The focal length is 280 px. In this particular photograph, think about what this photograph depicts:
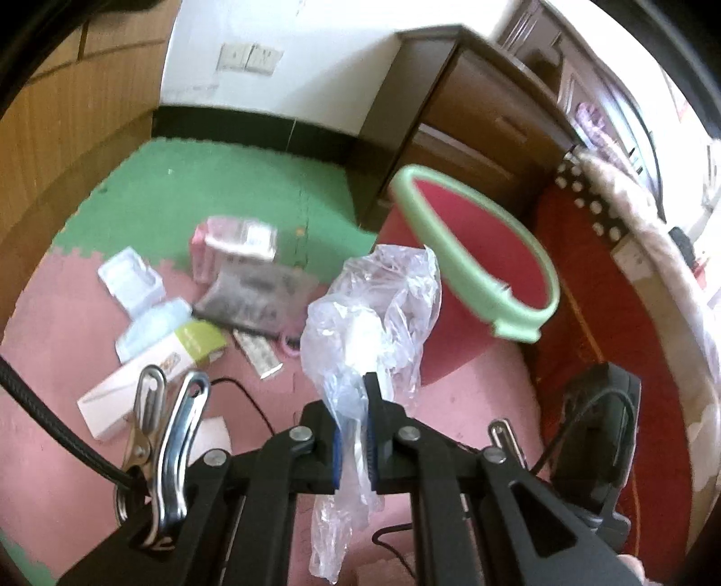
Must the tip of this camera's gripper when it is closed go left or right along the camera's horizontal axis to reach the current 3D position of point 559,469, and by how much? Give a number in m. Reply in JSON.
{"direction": "right", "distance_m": 0.169}

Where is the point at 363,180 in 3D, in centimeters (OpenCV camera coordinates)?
(3.7, -32.3, 65.1)

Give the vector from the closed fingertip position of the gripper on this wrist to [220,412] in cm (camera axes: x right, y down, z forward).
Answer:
(-16.1, 9.6, 17.2)

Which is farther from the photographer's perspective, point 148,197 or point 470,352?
point 148,197

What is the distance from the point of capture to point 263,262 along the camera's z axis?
0.351 metres

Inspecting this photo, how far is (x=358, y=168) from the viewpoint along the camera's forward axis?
698 mm

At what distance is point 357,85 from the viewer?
0.621m

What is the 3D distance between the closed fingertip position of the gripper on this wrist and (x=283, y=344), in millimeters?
272

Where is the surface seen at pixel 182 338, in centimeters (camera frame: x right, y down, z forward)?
(-20.5, 3.8, 29.6)

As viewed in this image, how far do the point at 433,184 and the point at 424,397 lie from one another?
0.331 meters

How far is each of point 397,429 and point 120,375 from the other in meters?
0.325

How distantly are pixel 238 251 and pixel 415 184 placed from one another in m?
0.241

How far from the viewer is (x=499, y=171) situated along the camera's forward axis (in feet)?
1.673

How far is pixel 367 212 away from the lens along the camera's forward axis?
60.4 centimetres

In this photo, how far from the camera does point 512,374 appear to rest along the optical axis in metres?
0.547

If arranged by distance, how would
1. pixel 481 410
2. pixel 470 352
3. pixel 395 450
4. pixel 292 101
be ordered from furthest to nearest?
1. pixel 292 101
2. pixel 481 410
3. pixel 470 352
4. pixel 395 450

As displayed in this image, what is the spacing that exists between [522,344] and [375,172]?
0.558 m

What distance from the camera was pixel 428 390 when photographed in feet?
1.437

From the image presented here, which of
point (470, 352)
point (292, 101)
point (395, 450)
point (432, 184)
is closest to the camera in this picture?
point (395, 450)

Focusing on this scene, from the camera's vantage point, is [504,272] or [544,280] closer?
[544,280]

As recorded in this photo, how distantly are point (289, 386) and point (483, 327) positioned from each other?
0.256 meters

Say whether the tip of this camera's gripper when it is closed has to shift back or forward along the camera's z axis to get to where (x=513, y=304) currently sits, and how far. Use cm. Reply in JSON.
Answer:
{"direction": "forward", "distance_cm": 8.4}

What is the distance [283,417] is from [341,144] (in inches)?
31.88

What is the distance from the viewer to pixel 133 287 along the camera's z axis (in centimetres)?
33.7

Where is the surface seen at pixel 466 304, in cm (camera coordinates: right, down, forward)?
(10.1, -0.3, 22.2)

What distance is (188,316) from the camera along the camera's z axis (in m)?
0.340
